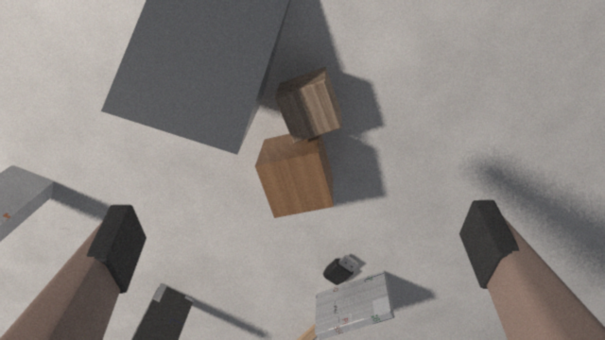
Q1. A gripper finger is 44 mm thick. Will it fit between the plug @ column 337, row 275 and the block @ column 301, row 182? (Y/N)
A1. Y

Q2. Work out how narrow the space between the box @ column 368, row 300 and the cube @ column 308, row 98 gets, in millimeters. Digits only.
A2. 145

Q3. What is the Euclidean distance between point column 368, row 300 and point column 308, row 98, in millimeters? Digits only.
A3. 172

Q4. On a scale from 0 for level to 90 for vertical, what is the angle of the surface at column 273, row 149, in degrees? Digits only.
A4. 90

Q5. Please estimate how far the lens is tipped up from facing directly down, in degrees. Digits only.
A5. 29

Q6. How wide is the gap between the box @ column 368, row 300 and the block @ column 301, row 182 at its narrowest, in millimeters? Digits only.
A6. 100

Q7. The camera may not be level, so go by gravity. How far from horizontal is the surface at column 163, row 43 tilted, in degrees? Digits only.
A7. 39

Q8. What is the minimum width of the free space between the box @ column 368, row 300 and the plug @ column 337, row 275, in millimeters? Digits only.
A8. 7

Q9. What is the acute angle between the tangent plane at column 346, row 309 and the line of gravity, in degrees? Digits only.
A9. 0

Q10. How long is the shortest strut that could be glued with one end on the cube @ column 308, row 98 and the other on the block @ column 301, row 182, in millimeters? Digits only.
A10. 5

